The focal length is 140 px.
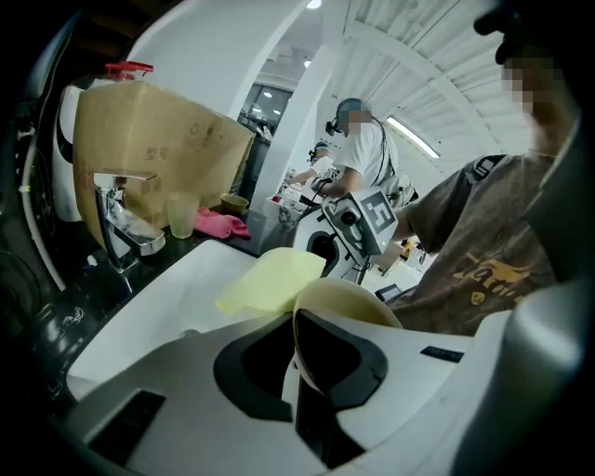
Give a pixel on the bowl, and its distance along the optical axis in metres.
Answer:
(346, 300), 0.139 metres

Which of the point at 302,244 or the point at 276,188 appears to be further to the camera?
the point at 276,188

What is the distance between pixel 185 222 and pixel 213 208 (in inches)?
9.31

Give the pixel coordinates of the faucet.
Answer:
(125, 224)

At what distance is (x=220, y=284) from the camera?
25.8 centimetres

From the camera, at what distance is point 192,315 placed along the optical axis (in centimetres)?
18.1

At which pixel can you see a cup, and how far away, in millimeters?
(181, 217), 270 millimeters

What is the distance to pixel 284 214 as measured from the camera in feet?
3.70

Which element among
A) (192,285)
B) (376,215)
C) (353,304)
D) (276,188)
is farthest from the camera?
(276,188)

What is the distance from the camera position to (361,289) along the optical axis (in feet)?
0.46

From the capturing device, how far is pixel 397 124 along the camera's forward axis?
5.053 ft

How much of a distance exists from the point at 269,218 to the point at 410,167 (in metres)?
3.69

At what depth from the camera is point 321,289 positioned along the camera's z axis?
0.435 ft

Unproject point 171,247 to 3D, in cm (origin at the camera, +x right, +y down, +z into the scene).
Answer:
(-29.6, 2.4, 26.4)

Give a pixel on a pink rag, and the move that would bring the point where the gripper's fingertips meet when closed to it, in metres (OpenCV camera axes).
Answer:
(218, 224), offset (-0.223, -0.089, 0.244)

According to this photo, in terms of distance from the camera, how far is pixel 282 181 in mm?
1493

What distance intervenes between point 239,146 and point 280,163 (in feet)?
3.14

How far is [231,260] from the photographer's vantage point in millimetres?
325

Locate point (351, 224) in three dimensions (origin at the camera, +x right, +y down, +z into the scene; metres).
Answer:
(0.070, -0.017, 0.173)

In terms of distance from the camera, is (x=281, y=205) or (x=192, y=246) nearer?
(x=192, y=246)

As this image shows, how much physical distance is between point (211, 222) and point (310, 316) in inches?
14.51
